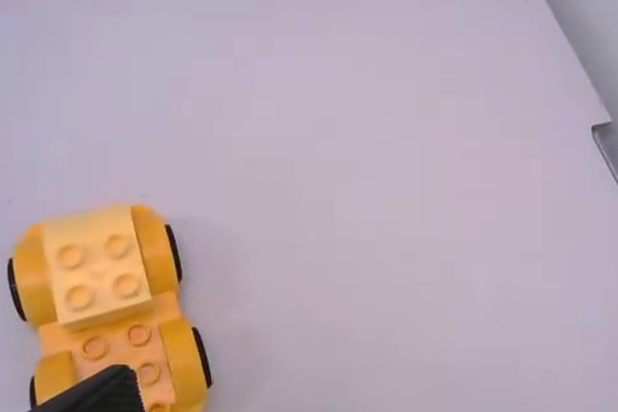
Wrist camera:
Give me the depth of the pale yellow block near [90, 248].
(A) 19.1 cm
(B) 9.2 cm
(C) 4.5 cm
A
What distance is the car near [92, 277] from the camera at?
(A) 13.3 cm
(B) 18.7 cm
B
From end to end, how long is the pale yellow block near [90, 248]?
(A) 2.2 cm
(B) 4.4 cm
B
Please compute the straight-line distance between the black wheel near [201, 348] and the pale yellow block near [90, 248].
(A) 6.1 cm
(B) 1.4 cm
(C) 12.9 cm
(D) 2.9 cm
A
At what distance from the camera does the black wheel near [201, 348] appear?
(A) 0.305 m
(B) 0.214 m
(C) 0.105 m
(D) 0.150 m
B
